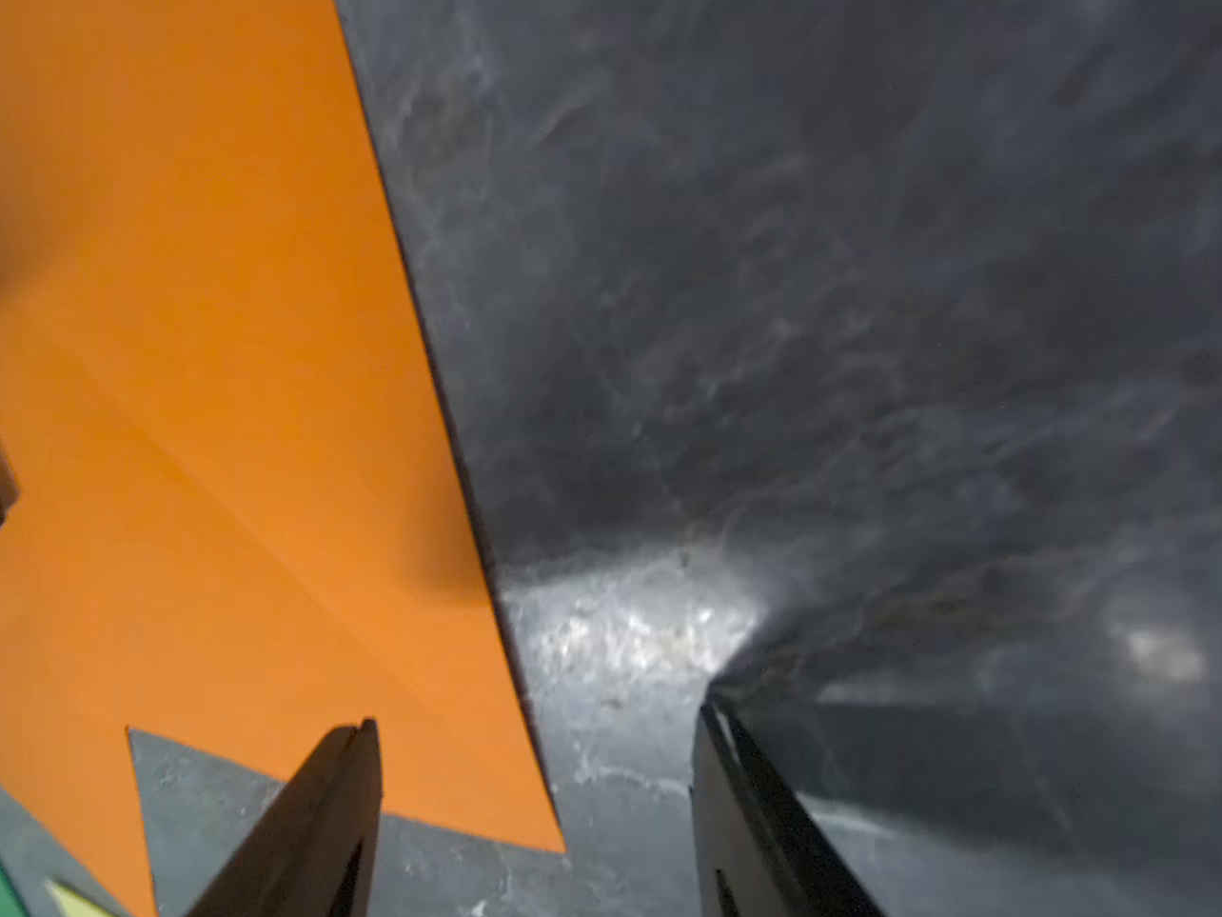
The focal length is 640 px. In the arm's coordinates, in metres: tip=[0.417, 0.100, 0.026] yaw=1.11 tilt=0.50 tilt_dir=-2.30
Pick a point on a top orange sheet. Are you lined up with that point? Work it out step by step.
Top orange sheet: at (67, 81)
Going straight down, the gripper lands at: (574, 702)
Offset right in the picture ≈ -0.105 m
Offset up in the picture ≈ 0.095 m
Picture right, in the arm's axes = (cos(yaw), sin(yaw)) = (cos(1.11), sin(1.11)) = (0.445, 0.896)
Picture up, in the arm's axes = (-sin(yaw), cos(yaw)) = (-0.896, 0.445)
Move = offset right * picture right + offset up * picture up = -0.105 * (0.445, 0.896) + 0.095 * (-0.896, 0.445) = (-0.132, -0.052) m
Goal = tip + move = (0.417, 0.100) + (-0.132, -0.052) = (0.285, 0.048) m
Length of the move = sqrt((-0.132)^2 + (-0.052)^2) = 0.142 m
Lined up (within 0.02 m)? 0.142 >= 0.02, so no
